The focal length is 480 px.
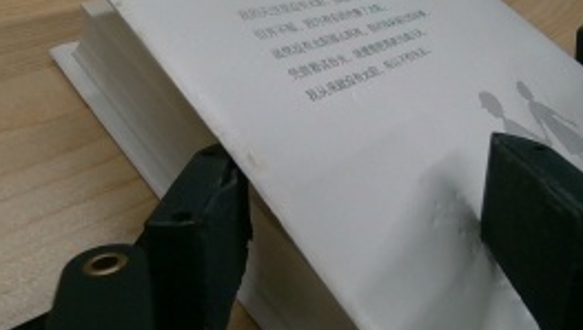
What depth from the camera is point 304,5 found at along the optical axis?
11.5 centimetres

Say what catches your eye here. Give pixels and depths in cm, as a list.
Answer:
- cover [349,23]: 12.0 cm

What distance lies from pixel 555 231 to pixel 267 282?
0.06m

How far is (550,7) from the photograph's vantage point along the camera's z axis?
282 mm

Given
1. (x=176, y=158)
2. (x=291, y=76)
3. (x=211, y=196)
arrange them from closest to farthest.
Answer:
1. (x=211, y=196)
2. (x=291, y=76)
3. (x=176, y=158)

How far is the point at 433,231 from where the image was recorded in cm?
8.8

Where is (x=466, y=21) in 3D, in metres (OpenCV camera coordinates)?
(0.060, -0.049, 0.158)

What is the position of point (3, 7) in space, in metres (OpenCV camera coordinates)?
(-0.092, -0.050, 0.156)

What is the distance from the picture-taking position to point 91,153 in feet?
0.44

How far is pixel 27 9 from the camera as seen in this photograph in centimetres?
15.9

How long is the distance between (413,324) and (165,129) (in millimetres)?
72

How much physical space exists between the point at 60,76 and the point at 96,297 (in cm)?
10.8

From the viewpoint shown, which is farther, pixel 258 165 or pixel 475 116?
pixel 475 116

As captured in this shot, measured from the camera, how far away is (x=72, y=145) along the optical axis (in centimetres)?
13.5

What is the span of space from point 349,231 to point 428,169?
2.7cm

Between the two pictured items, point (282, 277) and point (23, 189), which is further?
point (23, 189)

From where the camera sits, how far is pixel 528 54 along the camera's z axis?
0.523 feet

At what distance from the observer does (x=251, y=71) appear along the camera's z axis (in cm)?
9.2
